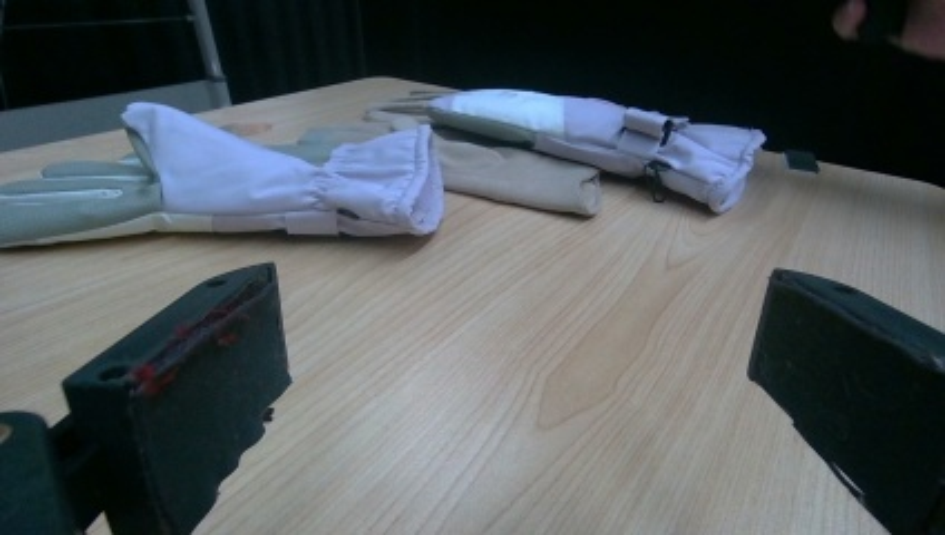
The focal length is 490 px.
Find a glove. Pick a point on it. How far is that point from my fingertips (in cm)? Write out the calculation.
Where the fingertips would meet: pixel (513, 299), depth ≈ 11.4 cm
Glove: pixel (634, 141), depth ≈ 31.7 cm
Forward = object depth - fingertip depth = 31.7 - 11.4 = 20.3 cm
Right of the fingertips ≈ 9.6 cm
Down from the fingertips ≈ -9.0 cm
Total distance = √(forward² + right² + down²) = √(20.3² + 9.6² + (-9.0)²) = 24.2 cm
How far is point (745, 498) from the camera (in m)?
0.14
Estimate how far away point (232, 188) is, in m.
0.26
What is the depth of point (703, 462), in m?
0.15
